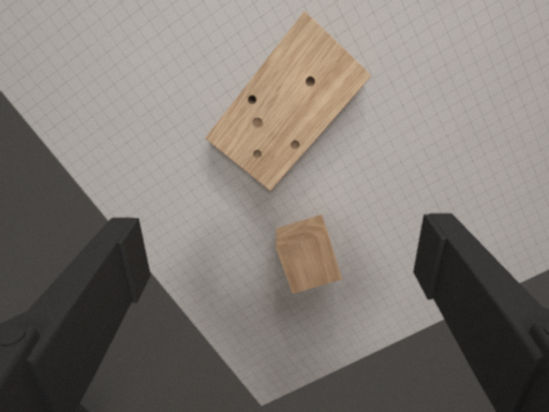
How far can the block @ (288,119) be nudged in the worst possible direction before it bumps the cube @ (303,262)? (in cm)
approx. 4 cm
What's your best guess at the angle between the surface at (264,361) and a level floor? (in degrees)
approx. 0°
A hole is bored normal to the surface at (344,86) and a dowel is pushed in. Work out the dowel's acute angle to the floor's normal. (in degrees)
approx. 0°
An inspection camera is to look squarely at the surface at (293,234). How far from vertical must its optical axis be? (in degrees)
approx. 90°
